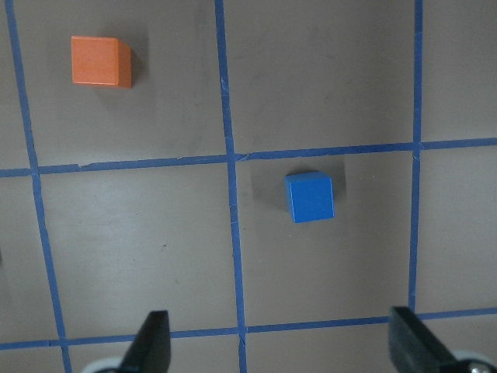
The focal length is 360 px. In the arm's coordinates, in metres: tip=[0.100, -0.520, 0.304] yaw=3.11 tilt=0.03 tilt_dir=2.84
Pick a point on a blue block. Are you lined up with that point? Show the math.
Blue block: at (309, 189)
Going straight down, the gripper lands at: (253, 203)
Gap right in the picture ≈ 0.063 m
Gap up in the picture ≈ 0.022 m
Picture right, in the arm's axes = (cos(yaw), sin(yaw)) = (cos(3.11), sin(3.11)) = (-1.000, 0.032)
Picture up, in the arm's axes = (-sin(yaw), cos(yaw)) = (-0.032, -1.000)
Move = gap right × picture right + gap up × picture up = 0.063 × (-1.000, 0.032) + 0.022 × (-0.032, -1.000) = (-0.064, -0.020) m
Goal = tip + move = (0.100, -0.520) + (-0.064, -0.020) = (0.036, -0.540) m
Distance to move = √((-0.064)² + (-0.020)²) = 0.067 m
Lined up (within 0.02 m)? 0.067 ≥ 0.02, so no
